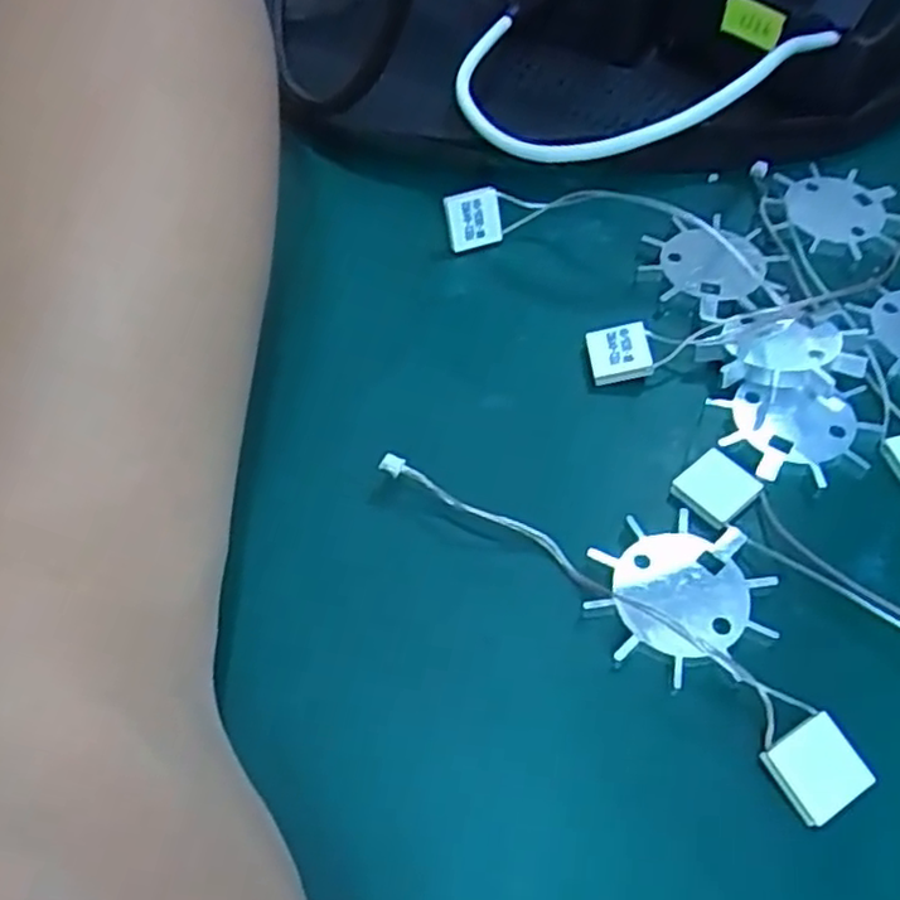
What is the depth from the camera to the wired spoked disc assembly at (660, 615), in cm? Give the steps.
Edge pixels: (390, 453), (832, 820)
True size across the line of sight ≈ 12.7 cm
Apparent size = √((832 − 390)² + (820 − 453)²) = 575 px
Focal length ≈ 850 px
Depth = focal length × true size ÷ apparent size = 850 × 12.7 ÷ 575 = 18.8 cm
